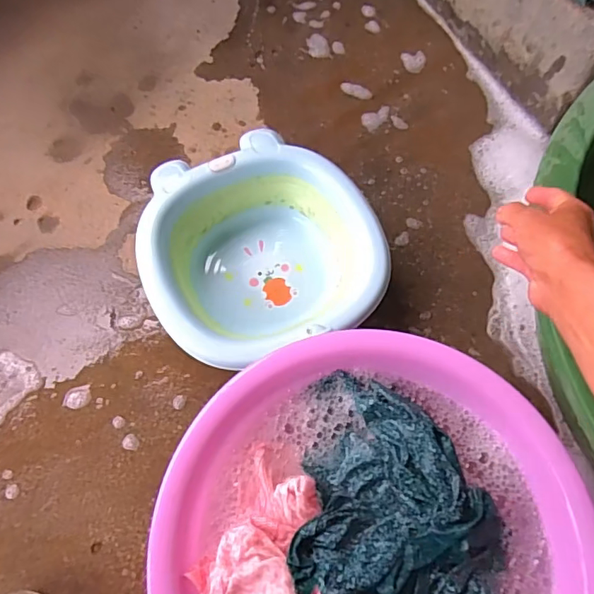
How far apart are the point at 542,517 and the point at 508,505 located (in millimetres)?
29

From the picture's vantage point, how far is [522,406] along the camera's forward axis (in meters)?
0.486

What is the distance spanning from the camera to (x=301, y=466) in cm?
50.2

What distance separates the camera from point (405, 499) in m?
0.476

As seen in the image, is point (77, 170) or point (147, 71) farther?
point (147, 71)

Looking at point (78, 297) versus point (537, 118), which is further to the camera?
point (537, 118)

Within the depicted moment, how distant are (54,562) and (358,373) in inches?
14.87

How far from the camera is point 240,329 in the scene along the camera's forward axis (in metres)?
0.630

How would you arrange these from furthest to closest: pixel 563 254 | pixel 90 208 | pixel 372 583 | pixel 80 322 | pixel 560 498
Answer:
pixel 90 208, pixel 80 322, pixel 560 498, pixel 372 583, pixel 563 254

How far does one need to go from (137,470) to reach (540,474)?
1.387ft

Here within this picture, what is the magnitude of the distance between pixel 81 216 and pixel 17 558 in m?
0.432

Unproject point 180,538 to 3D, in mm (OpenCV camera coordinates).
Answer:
(-102, 212, 442)

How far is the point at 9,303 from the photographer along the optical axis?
652 millimetres

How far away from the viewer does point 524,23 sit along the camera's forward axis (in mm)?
722

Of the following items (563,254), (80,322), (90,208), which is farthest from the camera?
(90,208)

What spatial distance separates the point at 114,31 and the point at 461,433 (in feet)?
2.831

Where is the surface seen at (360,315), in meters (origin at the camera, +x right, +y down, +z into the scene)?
(0.073, 0.021, 0.571)

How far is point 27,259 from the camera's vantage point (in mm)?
681

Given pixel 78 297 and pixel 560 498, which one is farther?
pixel 78 297

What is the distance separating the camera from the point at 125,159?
760 millimetres

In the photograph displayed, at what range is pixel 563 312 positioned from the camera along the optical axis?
321 mm

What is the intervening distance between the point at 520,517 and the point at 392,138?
21.57 inches

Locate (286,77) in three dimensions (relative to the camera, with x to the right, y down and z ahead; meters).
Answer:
(-0.018, -0.363, 0.831)
